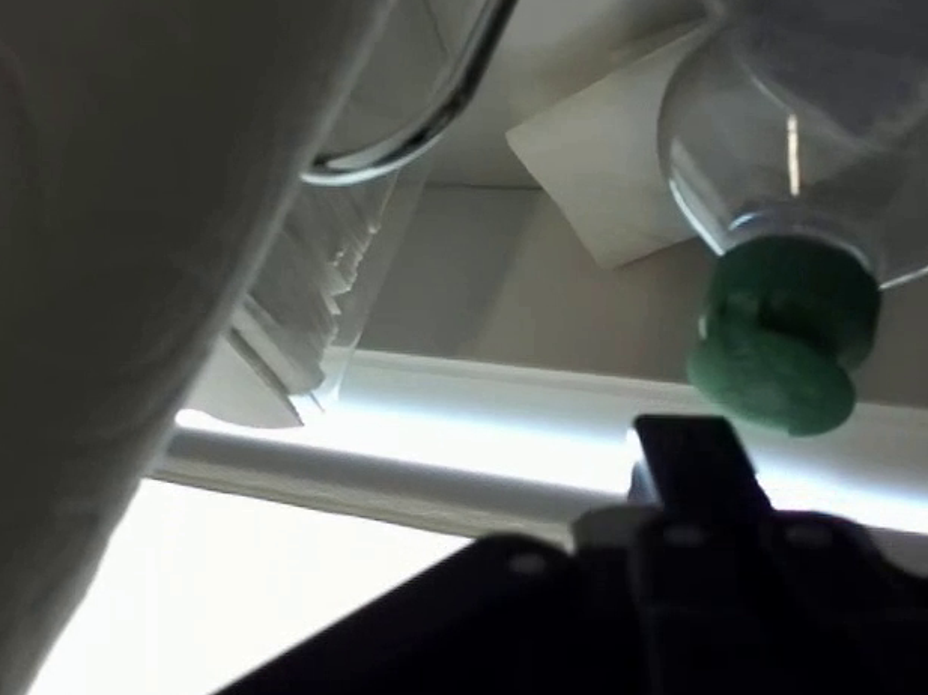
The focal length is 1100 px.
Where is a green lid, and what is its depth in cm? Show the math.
Location: (788, 324)
Endpoints: (759, 422), (812, 241)
Span in pixels = sqrt((812 - 759)^2 + (422 - 241)^2) = 189 px
Actual span: about 3.3 cm
Depth = focal length * actual span / span in pixels = 1100 * 3.3 / 189 = 19.2 cm
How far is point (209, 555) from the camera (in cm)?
65.0
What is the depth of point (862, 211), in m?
0.196
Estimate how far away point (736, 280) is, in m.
0.192
